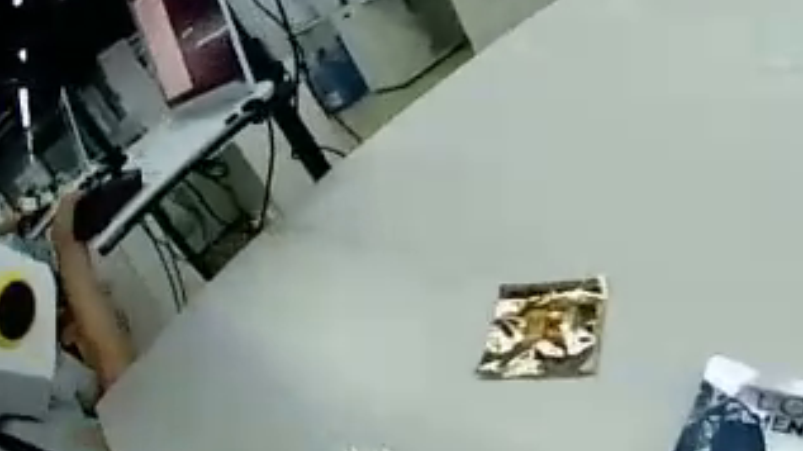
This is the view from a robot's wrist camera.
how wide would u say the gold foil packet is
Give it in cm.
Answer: Around 6.2 cm.
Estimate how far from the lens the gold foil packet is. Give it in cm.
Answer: Around 27.8 cm.
